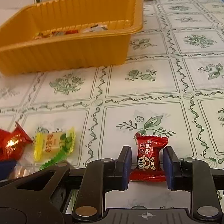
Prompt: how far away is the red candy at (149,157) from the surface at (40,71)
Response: 243mm

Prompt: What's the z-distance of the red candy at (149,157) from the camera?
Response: 137mm

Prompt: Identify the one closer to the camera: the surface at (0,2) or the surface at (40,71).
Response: the surface at (40,71)

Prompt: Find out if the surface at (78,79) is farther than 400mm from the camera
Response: no

